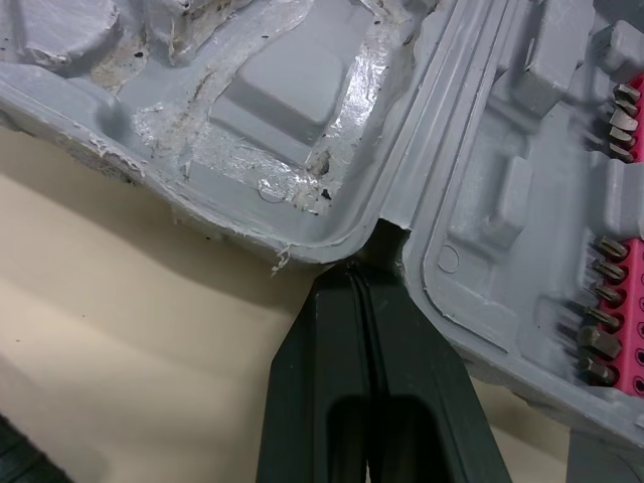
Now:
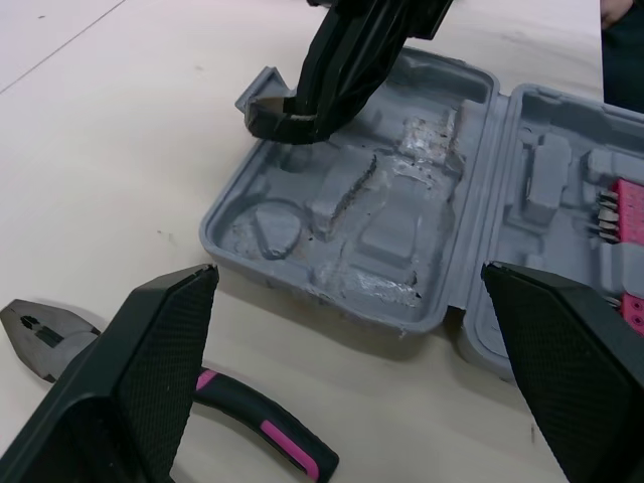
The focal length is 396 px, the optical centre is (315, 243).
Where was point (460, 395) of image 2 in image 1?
hidden
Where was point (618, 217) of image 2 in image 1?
[636, 126]
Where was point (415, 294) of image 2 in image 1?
[321, 191]
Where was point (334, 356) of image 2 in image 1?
[148, 287]
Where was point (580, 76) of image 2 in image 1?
out of view
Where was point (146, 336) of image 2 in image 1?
on the gripper
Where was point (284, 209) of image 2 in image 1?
out of view
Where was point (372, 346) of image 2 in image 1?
[228, 275]
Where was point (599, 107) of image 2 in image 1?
out of view
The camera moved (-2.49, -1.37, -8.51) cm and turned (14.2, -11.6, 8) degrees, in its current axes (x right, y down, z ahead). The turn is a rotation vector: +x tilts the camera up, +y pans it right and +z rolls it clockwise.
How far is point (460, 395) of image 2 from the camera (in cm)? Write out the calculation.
In image 1: hidden, so can't triangulate
Depth ~ 16.6 cm
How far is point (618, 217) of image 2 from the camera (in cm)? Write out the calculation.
In image 1: (636, 126)
Lens distortion: too large to triangulate
Depth ~ 20.7 cm
